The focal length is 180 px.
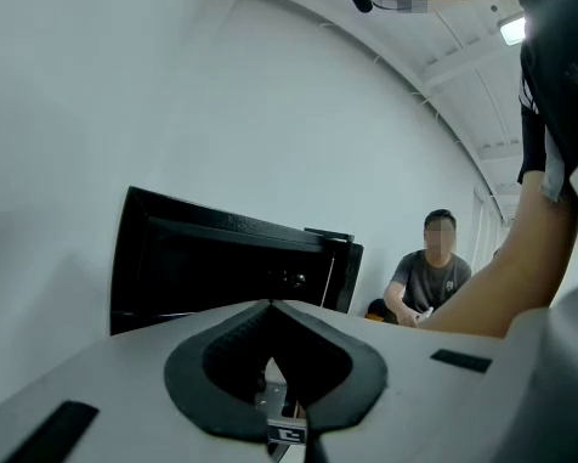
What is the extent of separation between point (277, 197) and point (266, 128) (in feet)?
1.305

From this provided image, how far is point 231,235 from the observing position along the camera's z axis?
19.0 cm

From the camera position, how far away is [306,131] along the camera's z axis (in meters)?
1.021

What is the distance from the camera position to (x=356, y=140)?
3.916 feet

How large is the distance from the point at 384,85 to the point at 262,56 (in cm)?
112.7

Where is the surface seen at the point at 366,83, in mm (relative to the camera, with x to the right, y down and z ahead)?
(662, -1174, 1172)

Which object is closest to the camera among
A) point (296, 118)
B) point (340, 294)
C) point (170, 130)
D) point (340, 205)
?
point (340, 294)

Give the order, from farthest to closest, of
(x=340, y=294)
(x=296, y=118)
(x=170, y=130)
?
(x=296, y=118) → (x=170, y=130) → (x=340, y=294)

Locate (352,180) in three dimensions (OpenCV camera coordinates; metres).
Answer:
(0.449, -0.348, 1.225)

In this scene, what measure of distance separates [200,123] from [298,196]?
2.195 ft

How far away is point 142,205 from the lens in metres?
0.116

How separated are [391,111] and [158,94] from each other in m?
1.748

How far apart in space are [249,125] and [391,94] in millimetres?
1407

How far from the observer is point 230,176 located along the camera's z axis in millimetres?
878

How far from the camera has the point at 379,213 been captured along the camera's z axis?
1.384 meters

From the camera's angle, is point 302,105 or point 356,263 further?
point 302,105

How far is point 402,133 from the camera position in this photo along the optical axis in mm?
1405

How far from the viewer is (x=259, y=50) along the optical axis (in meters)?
0.802

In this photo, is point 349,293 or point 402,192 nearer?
point 349,293

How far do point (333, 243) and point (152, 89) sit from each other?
3.463 ft

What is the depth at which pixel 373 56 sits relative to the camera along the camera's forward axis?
1181mm

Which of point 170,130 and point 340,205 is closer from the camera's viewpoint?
point 170,130

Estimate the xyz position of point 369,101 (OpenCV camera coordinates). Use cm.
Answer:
(67.0, -100.8, 120.3)
